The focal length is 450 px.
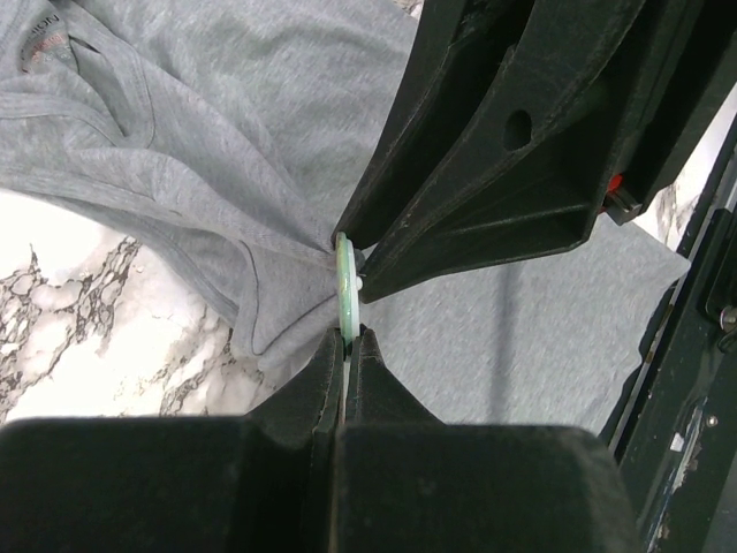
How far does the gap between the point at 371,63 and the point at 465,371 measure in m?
0.234

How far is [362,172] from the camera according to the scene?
313mm

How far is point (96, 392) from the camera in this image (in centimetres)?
26.0

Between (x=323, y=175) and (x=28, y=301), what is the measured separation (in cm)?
18.8

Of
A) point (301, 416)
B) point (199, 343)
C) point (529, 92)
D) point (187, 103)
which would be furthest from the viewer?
point (199, 343)

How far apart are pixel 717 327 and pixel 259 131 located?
1.482 ft

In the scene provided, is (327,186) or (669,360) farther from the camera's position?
(669,360)

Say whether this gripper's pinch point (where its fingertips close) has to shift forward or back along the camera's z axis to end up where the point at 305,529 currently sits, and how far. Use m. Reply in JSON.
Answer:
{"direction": "back", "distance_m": 0.087}

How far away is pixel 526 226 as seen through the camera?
0.505 feet

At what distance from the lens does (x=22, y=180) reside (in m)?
0.246

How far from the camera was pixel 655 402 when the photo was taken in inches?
15.93

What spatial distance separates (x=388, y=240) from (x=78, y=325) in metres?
0.213

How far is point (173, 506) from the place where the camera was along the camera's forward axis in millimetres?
30

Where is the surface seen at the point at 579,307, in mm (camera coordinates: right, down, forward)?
(174, 21, 375)

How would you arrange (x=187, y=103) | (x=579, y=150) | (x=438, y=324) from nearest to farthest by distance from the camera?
(x=579, y=150) → (x=187, y=103) → (x=438, y=324)

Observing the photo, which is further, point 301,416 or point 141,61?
point 141,61

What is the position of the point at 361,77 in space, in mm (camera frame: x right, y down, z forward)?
(-7, -143, 315)

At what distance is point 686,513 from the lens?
40.7cm

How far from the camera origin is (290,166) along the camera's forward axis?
0.972 feet

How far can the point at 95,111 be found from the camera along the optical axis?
0.813 ft

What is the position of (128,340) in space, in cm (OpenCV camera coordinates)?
(-14.5, 3.5, 26.7)

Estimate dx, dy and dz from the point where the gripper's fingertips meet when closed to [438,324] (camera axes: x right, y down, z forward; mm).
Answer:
(55, 12, 182)

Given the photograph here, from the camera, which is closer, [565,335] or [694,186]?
[565,335]

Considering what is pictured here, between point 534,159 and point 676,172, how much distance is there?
4.2 cm

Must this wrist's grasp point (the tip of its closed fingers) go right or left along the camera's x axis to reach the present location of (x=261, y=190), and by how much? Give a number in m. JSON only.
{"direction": "left", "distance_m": 0.046}

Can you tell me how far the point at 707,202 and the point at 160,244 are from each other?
0.486 metres

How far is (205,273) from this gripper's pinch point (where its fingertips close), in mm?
165
